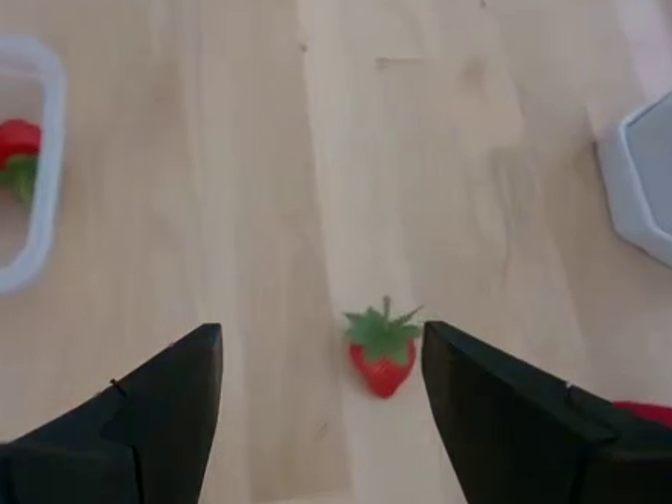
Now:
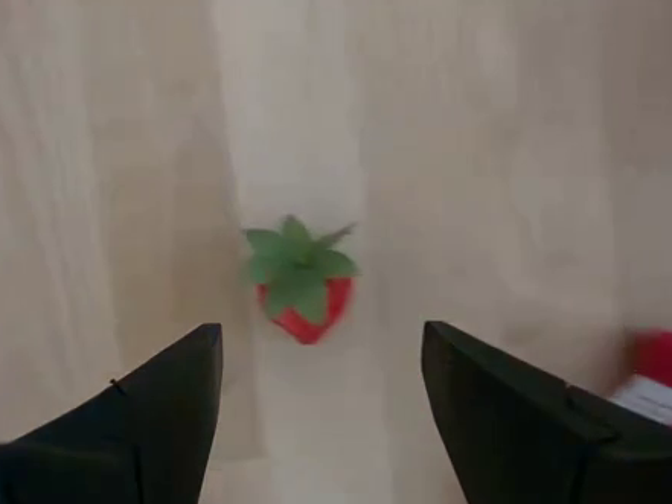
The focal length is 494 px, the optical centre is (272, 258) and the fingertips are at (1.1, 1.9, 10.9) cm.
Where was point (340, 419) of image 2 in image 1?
[408, 463]
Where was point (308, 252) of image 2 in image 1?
[388, 325]
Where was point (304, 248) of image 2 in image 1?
[385, 323]
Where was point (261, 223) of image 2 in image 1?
[352, 309]
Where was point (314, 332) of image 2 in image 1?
[392, 387]
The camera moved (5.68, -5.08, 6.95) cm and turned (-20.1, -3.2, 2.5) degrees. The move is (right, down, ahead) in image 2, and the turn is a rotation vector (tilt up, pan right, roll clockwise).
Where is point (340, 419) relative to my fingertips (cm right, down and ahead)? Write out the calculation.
Match in image 1: (408, 463)
Lens distortion: small
Without the rotation = (408, 463) rotated by (20.1, 3.2, -2.5) degrees = (432, 275)
Parallax in y = 275 - 419 = -144 px
Pixels from centre = 275 - 258 = 17 px
Depth = (focal length * move down - pixels from centre * move ahead) / parallax = (494 * (-5.08) - 17 * 6.95) / (-144) = (-2509.52 - 118.15) / (-144) = -2627.67 / (-144) = 18.2 cm
Right of the camera = (x - centre x) * depth / focal length = (340 - 272) * 18.2 / 494 = 2.5 cm
Down from the camera = (y - centre y) * depth / focal length = (419 - 258) * 18.2 / 494 = 5.9 cm
Offset = (right, down, depth) - fingertips = (2.5, 5.9, 18.2) - (1.1, 1.9, 10.9) = (1.4, 4.0, 7.3) cm
Between the fingers? no
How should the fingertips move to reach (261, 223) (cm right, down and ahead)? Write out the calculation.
Match in image 1: (352, 309)
Lens distortion: small
Without the rotation = (352, 309) rotated by (20.1, 3.2, -2.5) degrees = (382, 128)
Parallax in x = 382 - 261 = 121 px
Pixels from centre = 382 - 272 = 110 px
Depth = (focal length * move right - pixels from centre * move ahead) / parallax = (494 * 5.68 - 110 * 6.95) / 121 = (2805.92 - 764.5) / 121 = 2041.42 / 121 = 16.9 cm
Right of the camera = (x - centre x) * depth / focal length = (261 - 272) * 16.9 / 494 = -0.4 cm
Down from the camera = (y - centre y) * depth / focal length = (223 - 258) * 16.9 / 494 = -1.2 cm
Offset = (right, down, depth) - fingertips = (-0.4, -1.2, 16.9) - (1.1, 1.9, 10.9) = (-1.5, -3.1, 6.0) cm
Between the fingers? no
